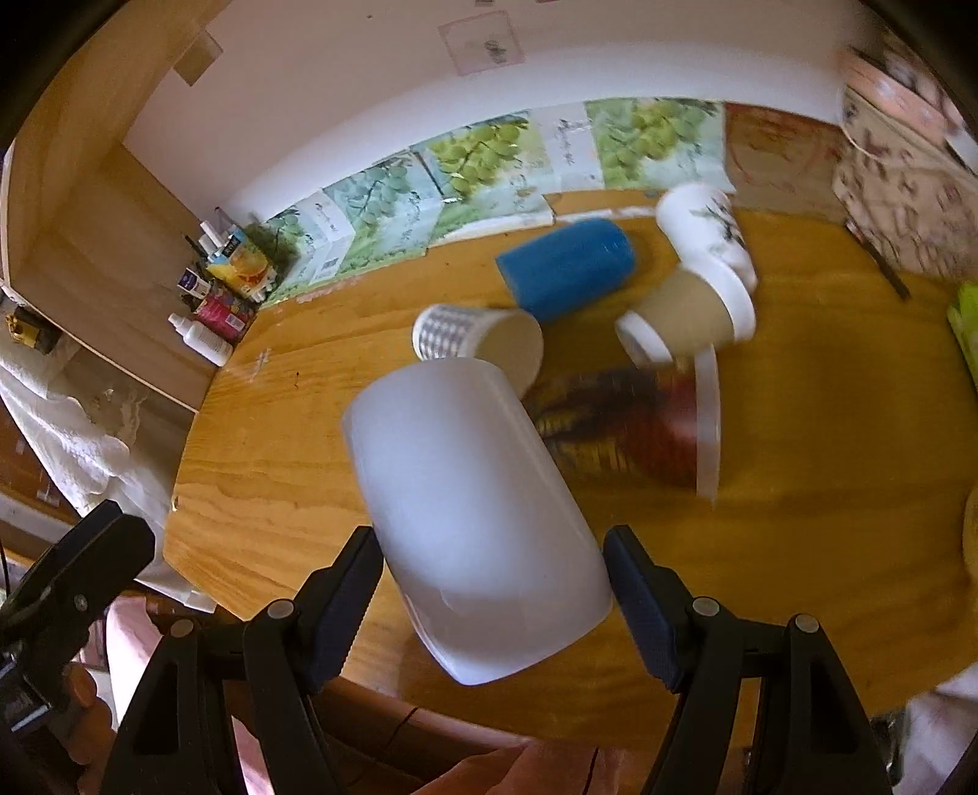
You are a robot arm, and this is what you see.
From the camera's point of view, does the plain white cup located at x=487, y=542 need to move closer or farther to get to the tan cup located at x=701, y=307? Farther.
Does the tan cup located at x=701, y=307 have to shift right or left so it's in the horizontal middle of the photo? Left.
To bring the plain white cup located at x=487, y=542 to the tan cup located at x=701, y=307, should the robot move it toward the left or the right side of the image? Right.
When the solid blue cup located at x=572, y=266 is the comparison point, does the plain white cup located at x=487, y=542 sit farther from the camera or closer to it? Closer.
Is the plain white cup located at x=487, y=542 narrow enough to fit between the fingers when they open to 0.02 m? No.
